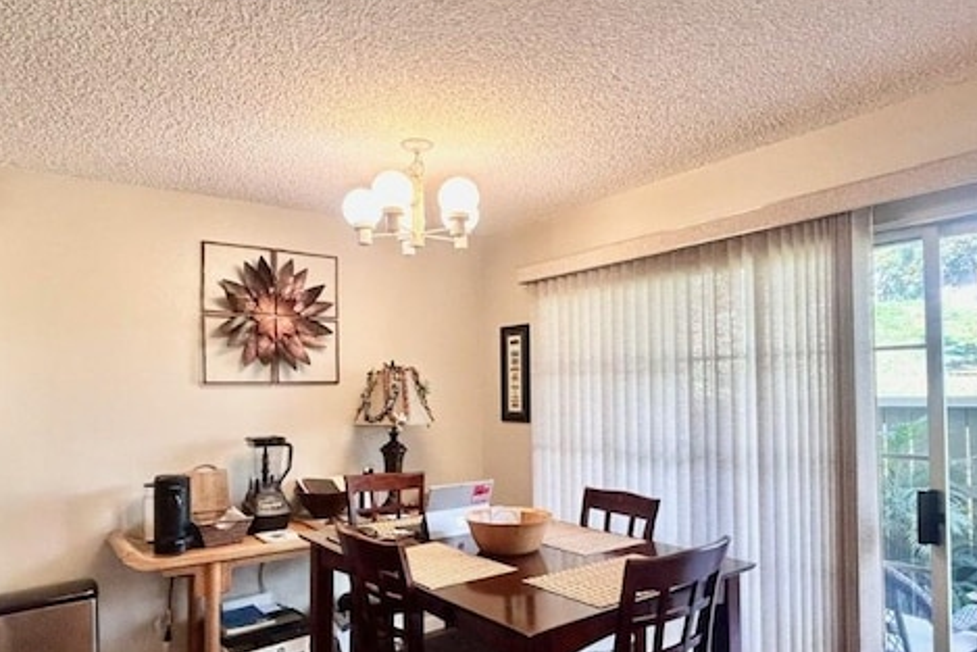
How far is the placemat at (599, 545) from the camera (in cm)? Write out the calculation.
Edges: (543, 542), (642, 543)
Real span ≈ 36.9 cm
Span in the image = √((642 - 543)² + (543 - 542)²) = 99 px
Focal length ≈ 640 px
Distance = focal length × real span / span in the image = 640 × 36.9 / 99 = 238.5 cm
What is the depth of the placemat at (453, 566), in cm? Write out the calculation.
Edges: (416, 584), (508, 565)
Real span ≈ 30.3 cm
Span in the image = √((508 - 416)² + (584 - 565)²) = 94 px
Distance = focal length × real span / span in the image = 640 × 30.3 / 94 = 206.3 cm
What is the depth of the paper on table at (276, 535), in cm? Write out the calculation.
Edges: (254, 536), (302, 537)
Real span ≈ 22.0 cm
Span in the image = √((302 - 254)² + (537 - 536)²) = 48 px
Distance = focal length × real span / span in the image = 640 × 22.0 / 48 = 293.3 cm
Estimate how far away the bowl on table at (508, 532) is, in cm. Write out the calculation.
Edges: (466, 519), (550, 519)
Real span ≈ 28.8 cm
Span in the image = 550 - 466 = 84 px
Distance = focal length × real span / span in the image = 640 × 28.8 / 84 = 219.4 cm
